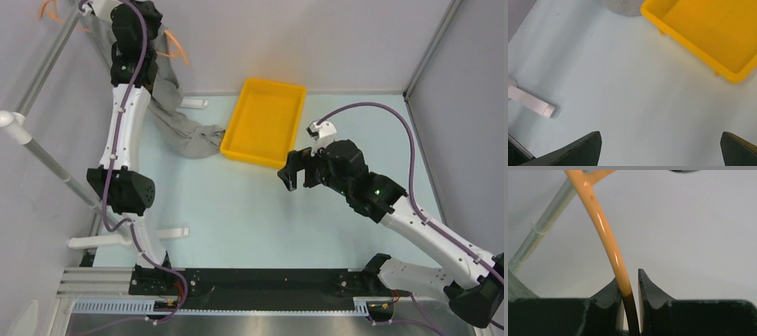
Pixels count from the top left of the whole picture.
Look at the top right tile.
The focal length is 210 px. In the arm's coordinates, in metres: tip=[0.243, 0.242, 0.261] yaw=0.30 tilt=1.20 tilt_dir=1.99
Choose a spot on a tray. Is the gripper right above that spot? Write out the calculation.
Tray: pixel (739, 19)
Spot straight below the gripper: (701, 158)
Offset right in the picture ≈ 0.094 m
Offset up in the picture ≈ 0.268 m
Picture right, in the arm's axes = (cos(yaw), sin(yaw)) = (cos(0.30), sin(0.30)) = (0.955, 0.296)
Picture up, in the arm's axes = (-sin(yaw), cos(yaw)) = (-0.296, 0.955)
Move = offset right · picture right + offset up · picture up = 0.094 · (0.955, 0.296) + 0.268 · (-0.296, 0.955) = (0.010, 0.284) m
Goal = tip + move = (0.243, 0.242) + (0.010, 0.284) = (0.253, 0.526) m
Length of the move = √(0.010² + 0.284²) = 0.284 m
Lined up (within 0.02 m)? 0.284 ≥ 0.02, so no
